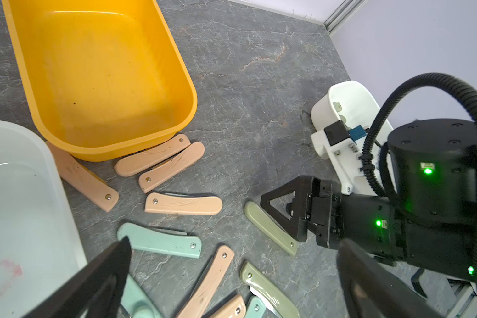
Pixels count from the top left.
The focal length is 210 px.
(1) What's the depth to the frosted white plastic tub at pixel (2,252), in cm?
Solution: 19.5
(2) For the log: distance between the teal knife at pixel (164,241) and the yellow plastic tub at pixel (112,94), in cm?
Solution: 19.4
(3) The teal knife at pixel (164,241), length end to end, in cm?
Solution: 9.7
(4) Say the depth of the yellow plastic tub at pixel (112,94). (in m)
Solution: 0.292
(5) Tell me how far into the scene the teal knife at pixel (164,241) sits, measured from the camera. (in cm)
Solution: 24.7
